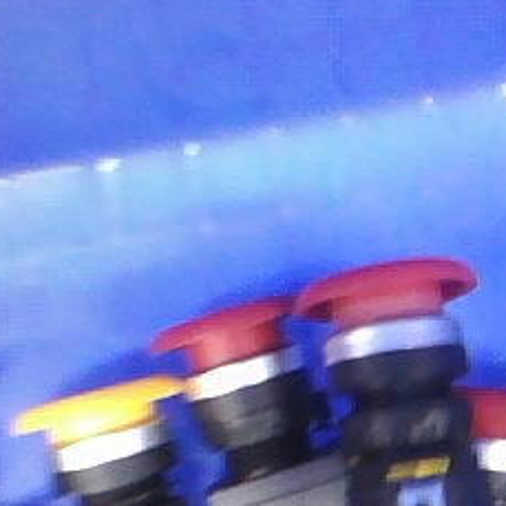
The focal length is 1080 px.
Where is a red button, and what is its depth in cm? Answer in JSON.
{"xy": [412, 286], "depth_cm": 21.8}
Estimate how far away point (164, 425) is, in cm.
24.3
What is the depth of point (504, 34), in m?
0.28
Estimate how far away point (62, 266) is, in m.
0.27
